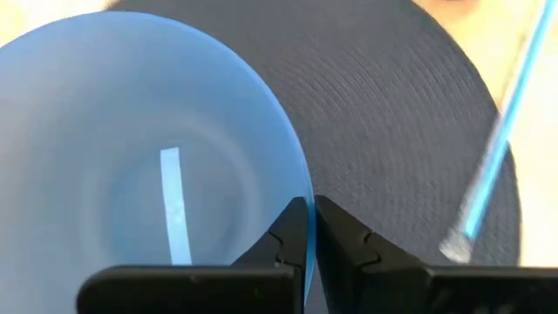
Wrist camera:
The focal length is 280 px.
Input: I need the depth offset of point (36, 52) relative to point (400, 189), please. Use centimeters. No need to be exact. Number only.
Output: -5
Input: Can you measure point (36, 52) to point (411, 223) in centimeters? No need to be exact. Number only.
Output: 21
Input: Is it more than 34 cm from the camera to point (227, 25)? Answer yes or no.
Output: no
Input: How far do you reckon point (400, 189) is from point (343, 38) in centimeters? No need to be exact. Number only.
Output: 11
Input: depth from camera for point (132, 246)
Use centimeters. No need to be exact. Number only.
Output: 16
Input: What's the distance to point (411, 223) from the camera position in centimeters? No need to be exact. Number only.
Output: 17
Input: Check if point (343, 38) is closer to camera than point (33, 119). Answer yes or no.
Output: no
